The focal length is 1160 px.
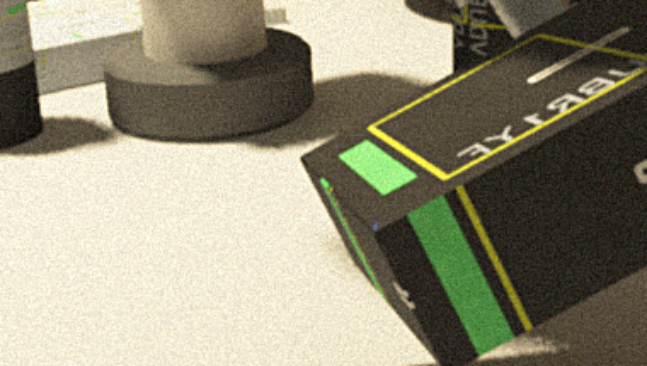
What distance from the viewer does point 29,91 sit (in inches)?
23.20

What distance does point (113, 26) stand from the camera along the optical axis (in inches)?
27.92

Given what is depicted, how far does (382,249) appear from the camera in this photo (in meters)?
0.266

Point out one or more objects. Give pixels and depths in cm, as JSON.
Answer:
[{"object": "box", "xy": [635, 118], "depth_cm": 27.1}]

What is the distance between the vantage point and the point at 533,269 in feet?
0.899
